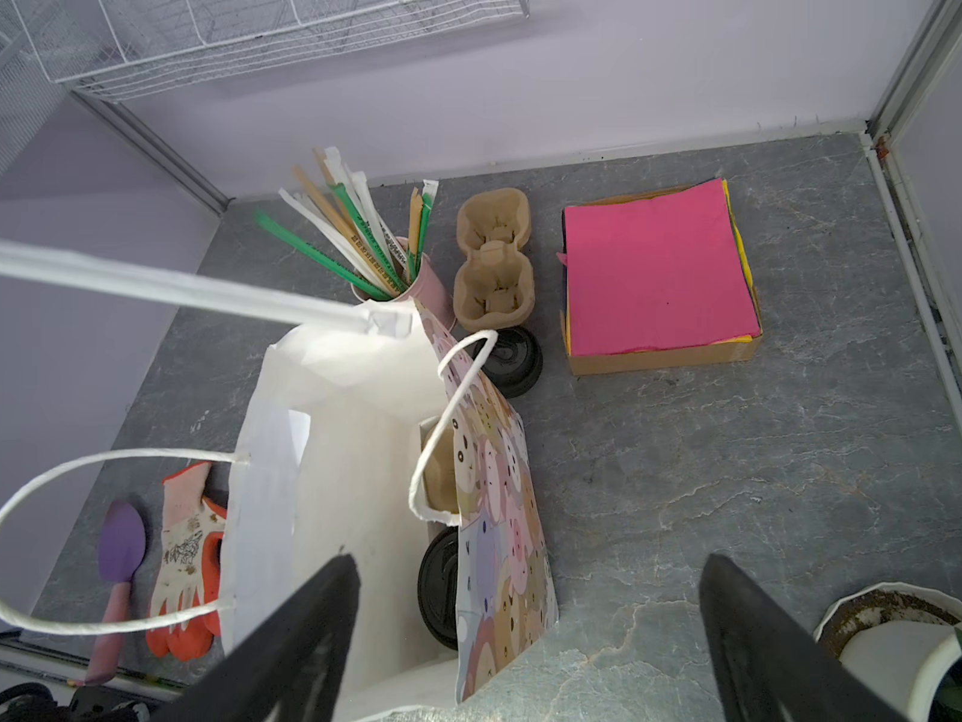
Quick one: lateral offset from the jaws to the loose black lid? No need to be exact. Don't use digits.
left: two centimetres
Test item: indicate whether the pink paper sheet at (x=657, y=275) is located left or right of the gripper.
right
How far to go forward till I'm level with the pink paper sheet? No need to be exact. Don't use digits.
forty-one centimetres
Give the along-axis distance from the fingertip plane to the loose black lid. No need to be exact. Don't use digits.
thirty-eight centimetres
